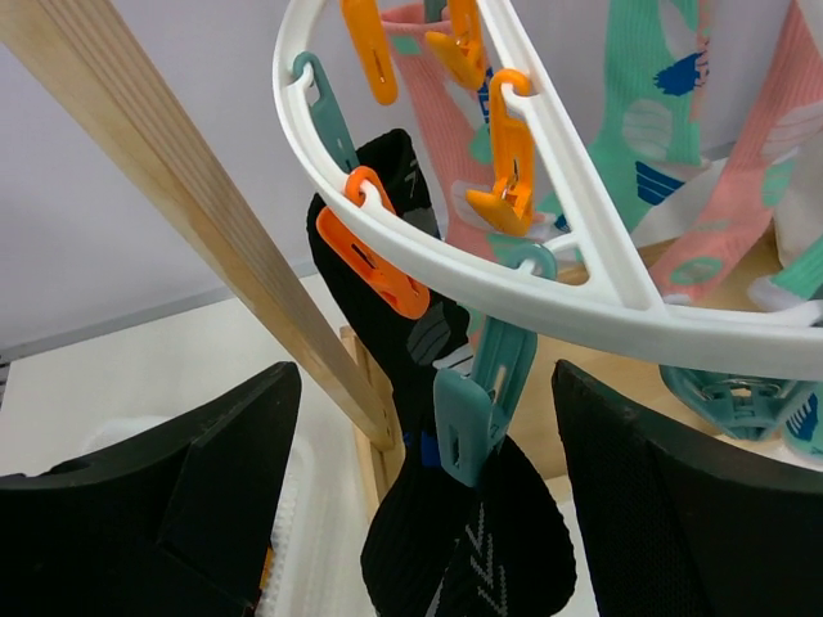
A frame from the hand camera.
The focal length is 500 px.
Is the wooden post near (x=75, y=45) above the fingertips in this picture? yes
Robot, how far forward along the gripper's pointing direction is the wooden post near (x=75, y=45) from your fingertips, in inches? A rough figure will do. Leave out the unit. 3
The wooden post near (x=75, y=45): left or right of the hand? left
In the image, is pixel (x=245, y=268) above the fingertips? yes
